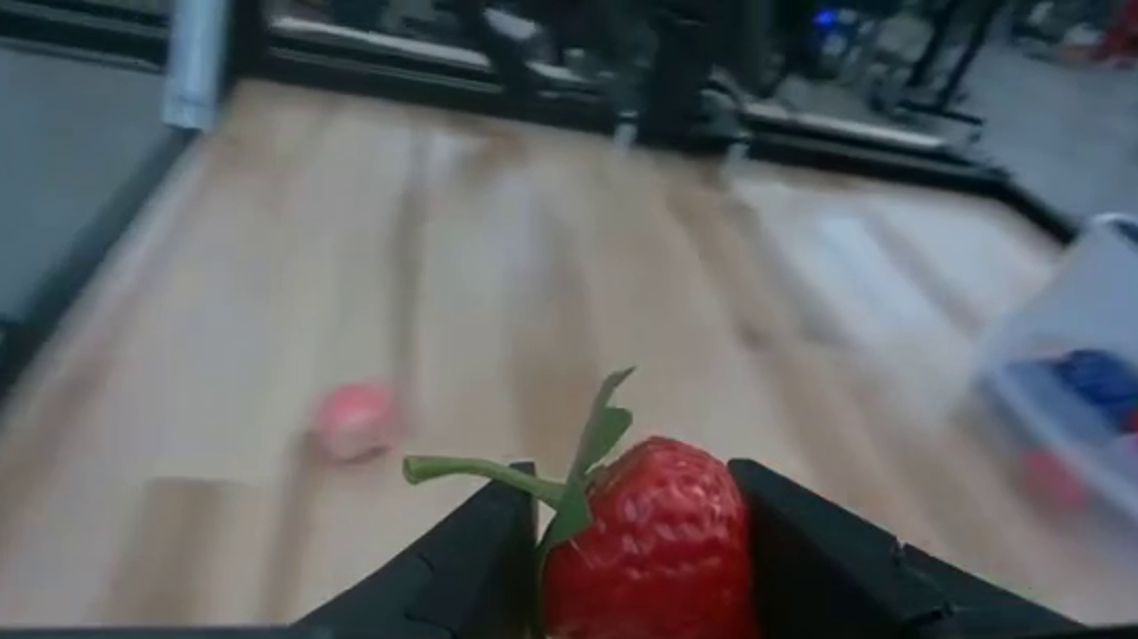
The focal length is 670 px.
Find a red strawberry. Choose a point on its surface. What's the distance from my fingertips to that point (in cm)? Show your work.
Where the fingertips would meet: pixel (635, 486), depth ≈ 10.9 cm
Red strawberry: pixel (652, 563), depth ≈ 8.5 cm
Forward = object depth - fingertip depth = 8.5 - 10.9 = -2.4 cm
Right of the fingertips ≈ 0.0 cm
Down from the fingertips ≈ 0.6 cm
Distance = √(forward² + right² + down²) = √((-2.4)² + 0.0² + 0.6²) = 2.5 cm
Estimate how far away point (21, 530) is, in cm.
20.1
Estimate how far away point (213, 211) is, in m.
0.359
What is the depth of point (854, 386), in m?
0.362
